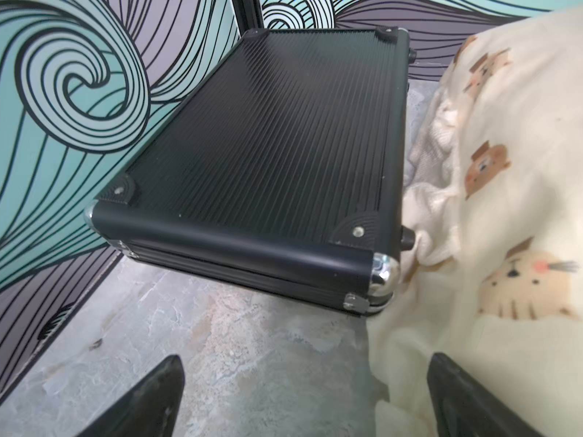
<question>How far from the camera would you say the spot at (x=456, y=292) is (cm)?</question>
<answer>10.7 cm</answer>
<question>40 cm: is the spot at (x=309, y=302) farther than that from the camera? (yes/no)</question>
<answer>no</answer>
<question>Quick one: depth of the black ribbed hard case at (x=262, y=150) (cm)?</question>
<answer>18.2 cm</answer>
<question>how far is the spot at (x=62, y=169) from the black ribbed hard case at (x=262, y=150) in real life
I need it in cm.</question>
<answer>18.6 cm</answer>
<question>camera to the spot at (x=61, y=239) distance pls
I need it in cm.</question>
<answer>23.6 cm</answer>
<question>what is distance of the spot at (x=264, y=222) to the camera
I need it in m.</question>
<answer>0.145 m</answer>
